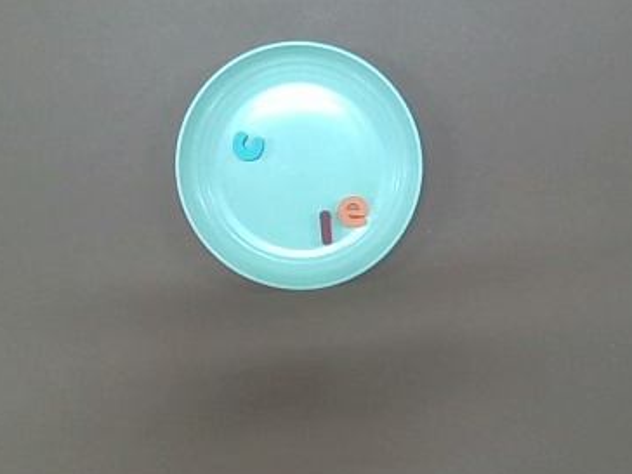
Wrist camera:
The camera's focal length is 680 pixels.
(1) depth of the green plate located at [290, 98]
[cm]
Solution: ~55.0 centimeters.
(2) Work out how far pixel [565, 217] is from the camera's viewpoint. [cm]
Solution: ~57.1 centimeters.
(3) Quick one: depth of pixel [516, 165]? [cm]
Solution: ~56.5 centimeters.
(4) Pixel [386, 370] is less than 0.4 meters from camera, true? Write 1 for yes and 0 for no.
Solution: 0
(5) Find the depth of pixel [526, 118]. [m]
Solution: ~0.558 meters.
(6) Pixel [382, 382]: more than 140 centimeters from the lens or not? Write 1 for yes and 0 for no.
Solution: 0
